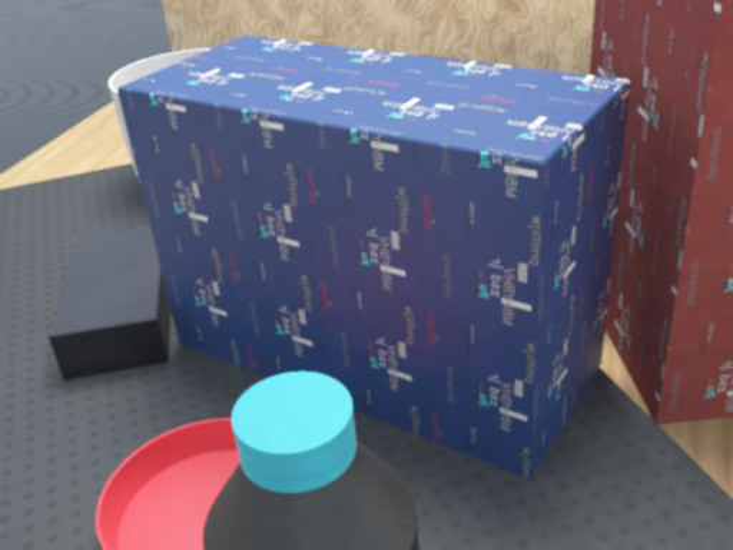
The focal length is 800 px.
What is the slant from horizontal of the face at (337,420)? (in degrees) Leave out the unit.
1

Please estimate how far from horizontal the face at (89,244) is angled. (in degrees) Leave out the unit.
0

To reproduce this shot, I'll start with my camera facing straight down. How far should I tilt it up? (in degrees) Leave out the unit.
58

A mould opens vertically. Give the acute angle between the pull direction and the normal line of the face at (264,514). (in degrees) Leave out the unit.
58

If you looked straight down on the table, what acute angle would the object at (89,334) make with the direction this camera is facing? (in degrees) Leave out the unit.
8

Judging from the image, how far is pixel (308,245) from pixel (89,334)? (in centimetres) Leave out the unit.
14.3

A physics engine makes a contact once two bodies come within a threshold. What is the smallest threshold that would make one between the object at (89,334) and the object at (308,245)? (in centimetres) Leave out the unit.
0.5

